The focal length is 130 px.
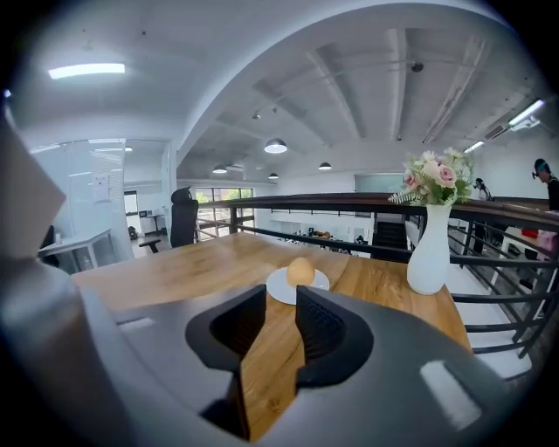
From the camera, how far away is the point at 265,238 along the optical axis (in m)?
0.728

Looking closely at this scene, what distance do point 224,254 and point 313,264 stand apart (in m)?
0.364

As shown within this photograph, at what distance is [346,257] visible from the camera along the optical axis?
0.440m

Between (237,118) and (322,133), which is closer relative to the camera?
(237,118)

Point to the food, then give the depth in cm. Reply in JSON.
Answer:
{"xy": [300, 271], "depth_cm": 28.1}

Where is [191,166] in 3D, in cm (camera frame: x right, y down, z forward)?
(-375.6, -235.1, 468.3)

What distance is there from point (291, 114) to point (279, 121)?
1.840 ft

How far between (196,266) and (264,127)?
15.222ft

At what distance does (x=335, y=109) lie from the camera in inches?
115.20

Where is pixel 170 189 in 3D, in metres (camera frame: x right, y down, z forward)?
(-2.277, -0.685, 2.214)

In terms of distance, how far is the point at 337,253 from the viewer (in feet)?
1.590

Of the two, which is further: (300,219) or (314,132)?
(300,219)

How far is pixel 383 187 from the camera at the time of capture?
15.244ft

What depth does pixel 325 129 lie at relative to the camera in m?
4.051

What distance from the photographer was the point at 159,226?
401.9 centimetres

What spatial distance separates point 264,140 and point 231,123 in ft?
5.127

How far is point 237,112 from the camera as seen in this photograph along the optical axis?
2794 mm

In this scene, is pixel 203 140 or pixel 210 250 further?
pixel 203 140
